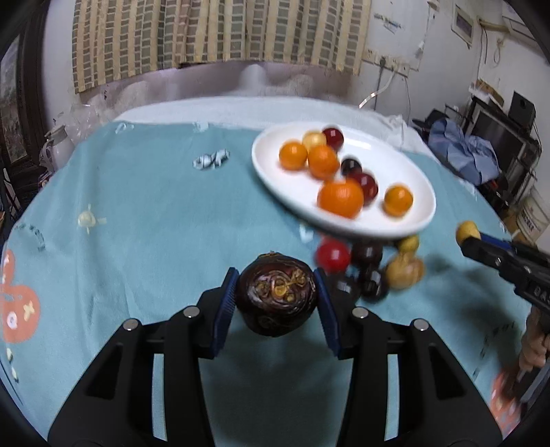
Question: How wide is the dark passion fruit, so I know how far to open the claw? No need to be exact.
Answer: About 42 millimetres, judging by the image.

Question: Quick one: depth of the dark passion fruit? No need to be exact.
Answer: 95 millimetres.

